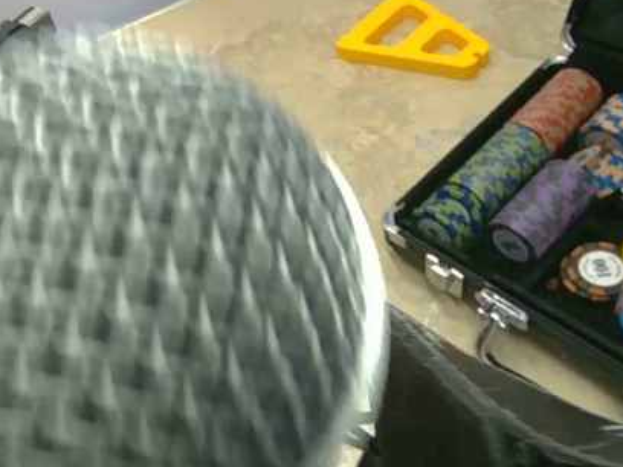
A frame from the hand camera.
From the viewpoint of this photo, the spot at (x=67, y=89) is 8 cm away.
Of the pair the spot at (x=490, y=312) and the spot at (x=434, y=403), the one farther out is the spot at (x=490, y=312).
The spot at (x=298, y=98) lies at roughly 62 cm from the camera.
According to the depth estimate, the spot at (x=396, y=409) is 12 cm from the camera.
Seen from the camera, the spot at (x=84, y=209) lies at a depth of 7 cm.
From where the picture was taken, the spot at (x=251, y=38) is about 68 cm away.
